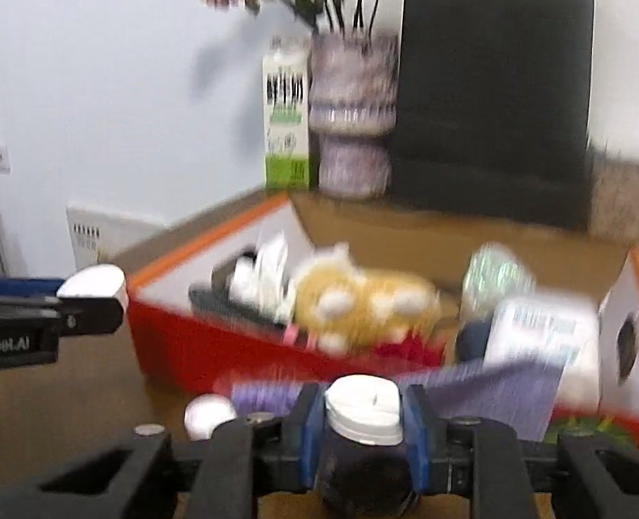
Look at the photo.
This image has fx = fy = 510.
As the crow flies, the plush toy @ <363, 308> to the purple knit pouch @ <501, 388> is 15.3 cm.
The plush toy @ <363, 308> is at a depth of 35.1 cm.
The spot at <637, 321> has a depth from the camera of 29.1 cm.
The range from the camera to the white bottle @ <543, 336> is 25.4 cm.
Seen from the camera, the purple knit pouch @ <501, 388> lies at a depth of 20.7 cm.
